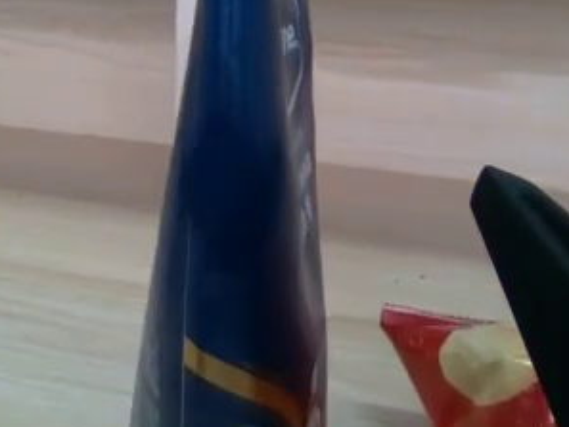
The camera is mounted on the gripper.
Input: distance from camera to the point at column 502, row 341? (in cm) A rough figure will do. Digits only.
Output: 23
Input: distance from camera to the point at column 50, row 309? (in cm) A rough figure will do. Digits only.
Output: 31
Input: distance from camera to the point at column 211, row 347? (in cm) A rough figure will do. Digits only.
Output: 10
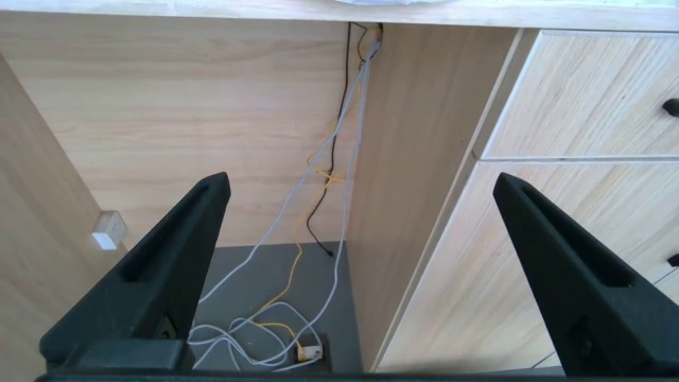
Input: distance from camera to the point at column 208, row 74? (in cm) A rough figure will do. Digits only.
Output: 76
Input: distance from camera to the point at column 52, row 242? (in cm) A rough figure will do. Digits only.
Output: 82
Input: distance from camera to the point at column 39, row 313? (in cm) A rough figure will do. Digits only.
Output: 79
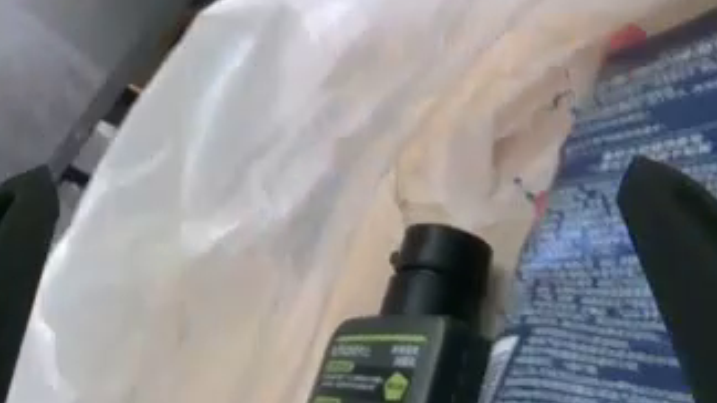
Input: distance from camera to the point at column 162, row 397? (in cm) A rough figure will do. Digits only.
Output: 23
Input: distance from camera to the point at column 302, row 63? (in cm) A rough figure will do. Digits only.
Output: 25
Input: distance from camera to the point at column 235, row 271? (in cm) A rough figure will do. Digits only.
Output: 26
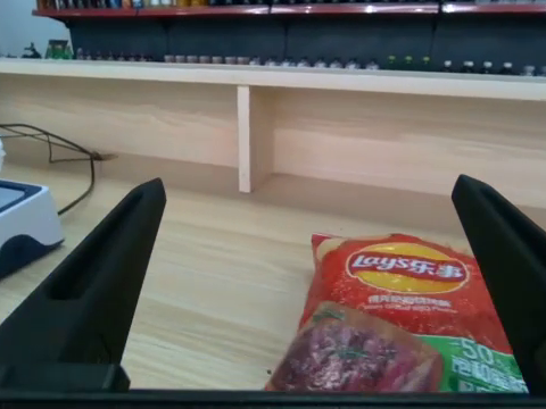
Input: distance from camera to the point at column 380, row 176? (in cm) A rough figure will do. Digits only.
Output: 57
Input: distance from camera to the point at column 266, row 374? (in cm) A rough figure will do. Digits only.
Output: 27
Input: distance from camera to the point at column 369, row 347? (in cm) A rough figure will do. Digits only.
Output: 20
